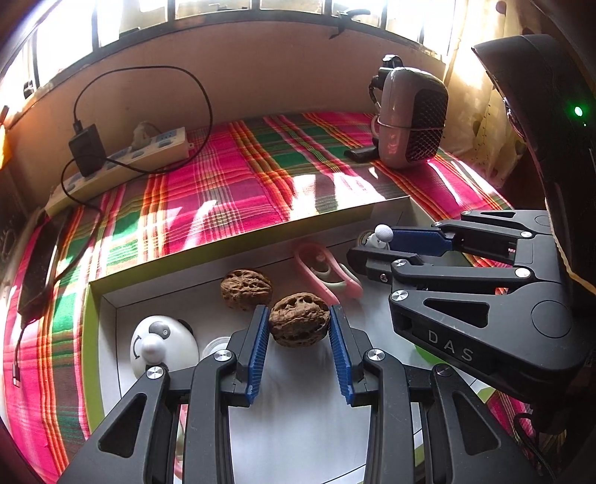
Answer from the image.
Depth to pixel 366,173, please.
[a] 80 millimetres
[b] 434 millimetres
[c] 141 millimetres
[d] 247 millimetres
d
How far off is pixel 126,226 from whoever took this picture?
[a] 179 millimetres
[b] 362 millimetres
a
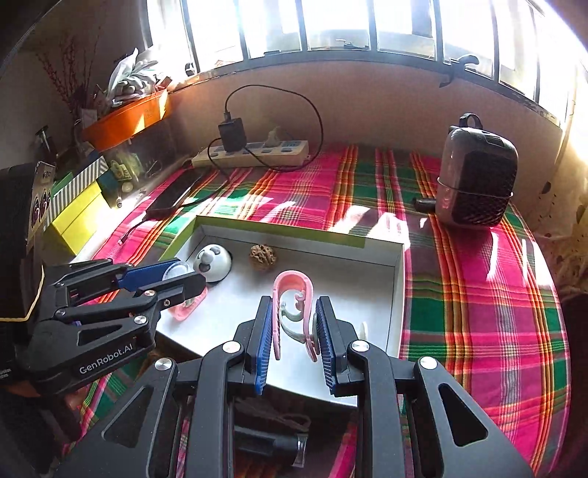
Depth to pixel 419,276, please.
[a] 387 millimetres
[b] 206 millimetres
b
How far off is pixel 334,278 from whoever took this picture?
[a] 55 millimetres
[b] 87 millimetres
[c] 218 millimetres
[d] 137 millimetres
c
